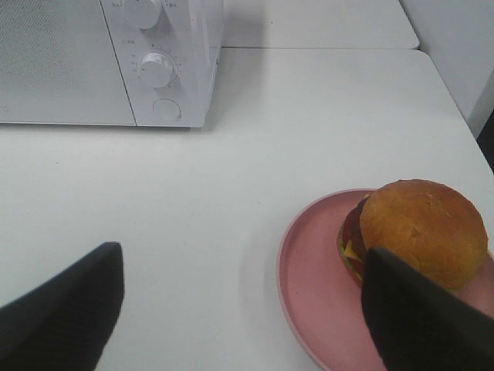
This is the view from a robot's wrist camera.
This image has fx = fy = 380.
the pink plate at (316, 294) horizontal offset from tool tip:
right 3 in
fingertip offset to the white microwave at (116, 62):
left 6 in, up 1 in and forward 15 in
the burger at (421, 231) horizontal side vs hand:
right
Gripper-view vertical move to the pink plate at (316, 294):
down
